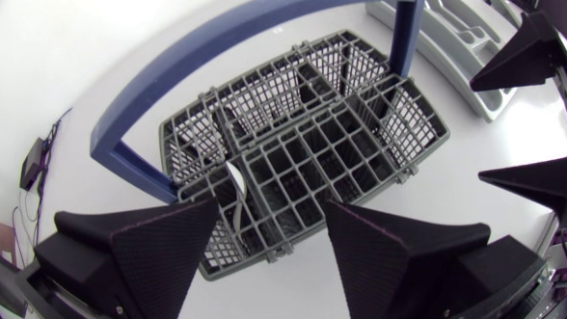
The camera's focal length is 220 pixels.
How far is point (223, 86) from me, looking through this camera?
[1] 27 centimetres
[2] 18 centimetres
Answer: [2] 18 centimetres
does point (328, 92) sit further than 7 centimetres away from the lens
[1] No
[2] Yes
Answer: [2] Yes
Which sits closer to the camera, point (345, 149) or point (114, 86), in this frame?
[1] point (114, 86)
[2] point (345, 149)
Answer: [2] point (345, 149)
Depth difference? point (444, 28) vs. point (191, 221).
[1] 35 centimetres
[2] 10 centimetres
[3] 19 centimetres
Answer: [3] 19 centimetres
Taking depth into account, what's the distance between point (444, 28) and point (250, 61)?
[1] 65 centimetres
[2] 38 centimetres
[3] 22 centimetres
[4] 111 centimetres
Answer: [2] 38 centimetres
